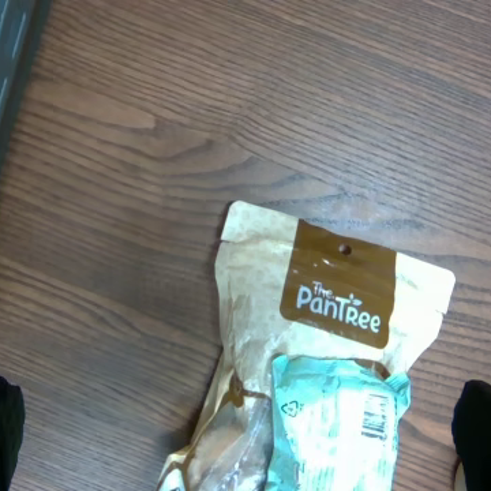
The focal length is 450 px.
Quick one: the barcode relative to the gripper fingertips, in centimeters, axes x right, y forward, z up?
(7.9, 14.1, -6.0)
